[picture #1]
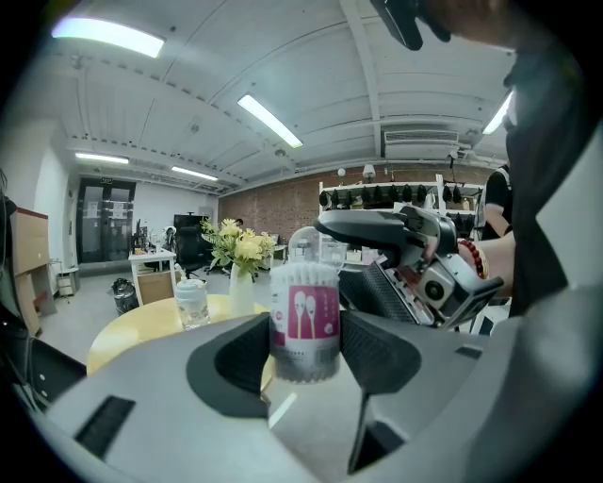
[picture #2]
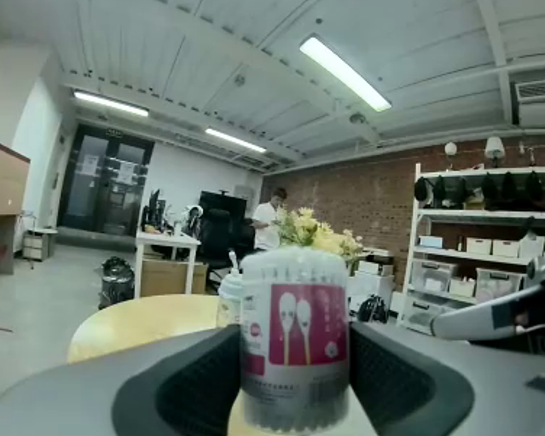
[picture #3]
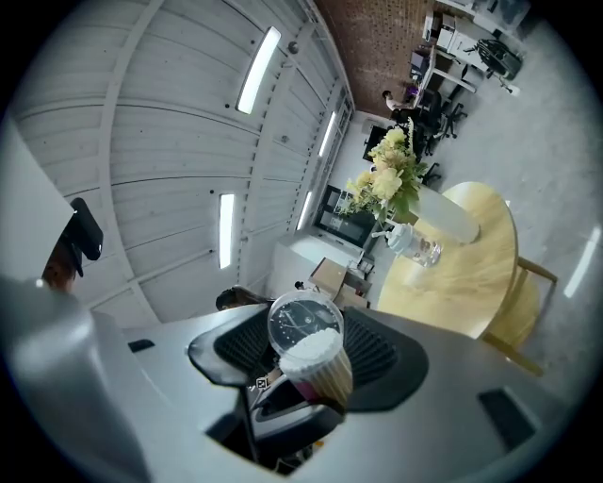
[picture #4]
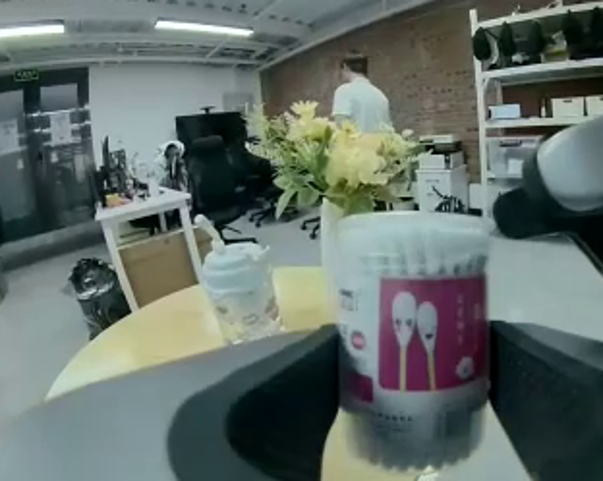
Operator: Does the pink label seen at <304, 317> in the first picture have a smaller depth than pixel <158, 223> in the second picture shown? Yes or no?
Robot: Yes.
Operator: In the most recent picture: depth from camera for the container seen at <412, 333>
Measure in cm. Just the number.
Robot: 7.0
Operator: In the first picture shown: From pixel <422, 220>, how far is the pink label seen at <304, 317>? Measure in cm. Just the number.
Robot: 16.3
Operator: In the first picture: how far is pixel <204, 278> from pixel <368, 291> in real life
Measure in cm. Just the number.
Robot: 356.6
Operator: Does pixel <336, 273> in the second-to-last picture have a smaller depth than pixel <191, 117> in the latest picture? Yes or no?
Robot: Yes.
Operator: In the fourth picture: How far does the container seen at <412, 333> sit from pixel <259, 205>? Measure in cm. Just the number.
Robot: 419.5
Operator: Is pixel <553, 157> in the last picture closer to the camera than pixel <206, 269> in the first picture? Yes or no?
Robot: Yes.
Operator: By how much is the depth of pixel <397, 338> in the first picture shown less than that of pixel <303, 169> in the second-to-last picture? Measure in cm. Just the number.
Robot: 367.8
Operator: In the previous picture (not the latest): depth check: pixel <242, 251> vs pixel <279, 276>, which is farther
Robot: pixel <279, 276>
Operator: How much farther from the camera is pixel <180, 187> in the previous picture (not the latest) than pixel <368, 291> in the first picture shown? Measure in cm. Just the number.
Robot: 117.0
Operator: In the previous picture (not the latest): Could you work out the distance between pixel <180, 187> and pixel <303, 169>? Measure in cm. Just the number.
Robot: 308.7
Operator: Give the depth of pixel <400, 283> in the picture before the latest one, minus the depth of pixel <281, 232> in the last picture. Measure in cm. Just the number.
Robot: -297.4
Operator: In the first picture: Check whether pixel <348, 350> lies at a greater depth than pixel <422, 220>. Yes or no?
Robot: No.
